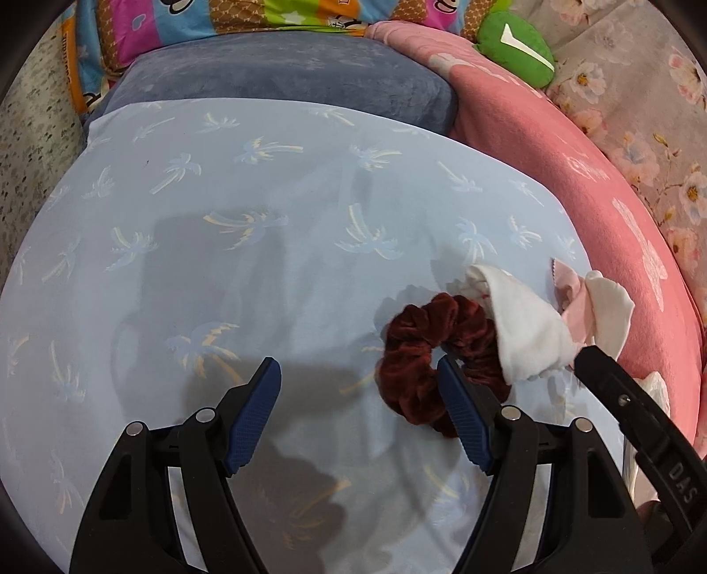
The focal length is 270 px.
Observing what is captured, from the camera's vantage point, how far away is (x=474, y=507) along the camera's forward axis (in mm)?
112

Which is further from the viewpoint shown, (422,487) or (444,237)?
(444,237)

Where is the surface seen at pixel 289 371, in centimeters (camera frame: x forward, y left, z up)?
(12.9, 3.5, -4.2)

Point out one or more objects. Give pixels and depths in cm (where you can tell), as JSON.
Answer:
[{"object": "crumpled white cloth", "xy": [526, 326], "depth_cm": 12.9}, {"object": "dark red velvet scrunchie", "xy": [435, 353]}, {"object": "light blue palm-print cushion", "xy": [221, 247], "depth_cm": 15.1}]

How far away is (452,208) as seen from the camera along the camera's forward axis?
0.217 metres

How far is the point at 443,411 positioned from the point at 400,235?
0.120 metres

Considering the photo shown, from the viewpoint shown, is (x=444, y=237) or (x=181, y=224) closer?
(x=181, y=224)

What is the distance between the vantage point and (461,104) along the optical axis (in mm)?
472

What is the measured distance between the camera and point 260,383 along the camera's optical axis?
0.094m

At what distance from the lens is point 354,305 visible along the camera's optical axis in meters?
0.155

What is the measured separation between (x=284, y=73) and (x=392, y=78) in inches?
8.54

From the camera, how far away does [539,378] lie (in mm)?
164

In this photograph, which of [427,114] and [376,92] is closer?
[376,92]

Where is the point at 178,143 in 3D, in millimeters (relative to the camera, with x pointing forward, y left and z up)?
(186, 171, 137)

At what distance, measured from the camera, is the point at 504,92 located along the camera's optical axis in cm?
39.1

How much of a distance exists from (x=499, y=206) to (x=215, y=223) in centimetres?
25.4

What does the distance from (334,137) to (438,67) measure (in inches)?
19.18

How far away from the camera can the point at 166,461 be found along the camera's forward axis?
5.8 centimetres
